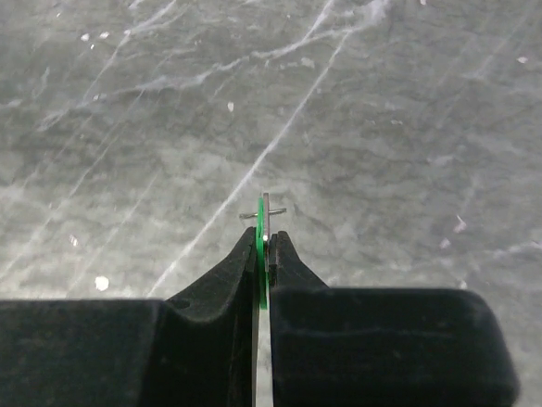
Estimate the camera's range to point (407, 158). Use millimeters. ~227 mm
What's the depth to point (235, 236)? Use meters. ~0.224 m
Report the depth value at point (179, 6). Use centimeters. ~21.4 cm
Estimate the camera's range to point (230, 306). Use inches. ~2.9 in
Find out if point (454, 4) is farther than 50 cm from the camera no
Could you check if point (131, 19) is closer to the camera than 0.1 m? no
